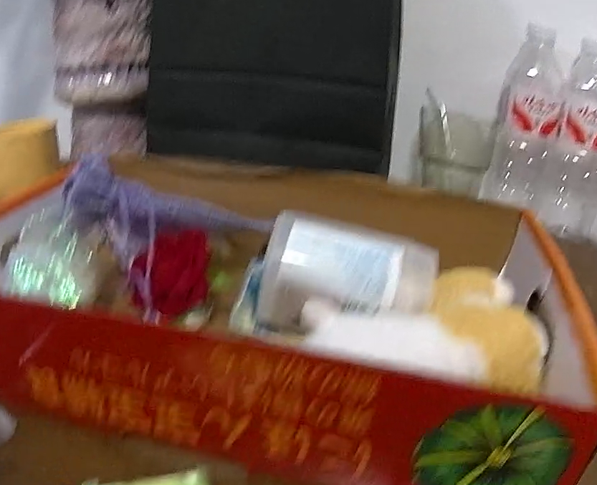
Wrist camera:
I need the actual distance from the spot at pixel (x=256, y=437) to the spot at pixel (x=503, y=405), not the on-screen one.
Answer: 3.8in.
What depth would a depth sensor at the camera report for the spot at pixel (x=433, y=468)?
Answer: 7.3in.
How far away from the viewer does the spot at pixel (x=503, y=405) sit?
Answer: 6.5in.
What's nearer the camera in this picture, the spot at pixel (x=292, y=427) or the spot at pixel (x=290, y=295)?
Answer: The spot at pixel (x=292, y=427).
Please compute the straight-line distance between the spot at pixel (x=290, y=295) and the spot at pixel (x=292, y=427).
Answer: 3.1in.
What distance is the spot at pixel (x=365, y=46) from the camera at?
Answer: 18.9in.
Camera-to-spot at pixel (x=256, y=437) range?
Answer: 7.8in.
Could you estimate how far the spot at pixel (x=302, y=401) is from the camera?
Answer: 7.3in.
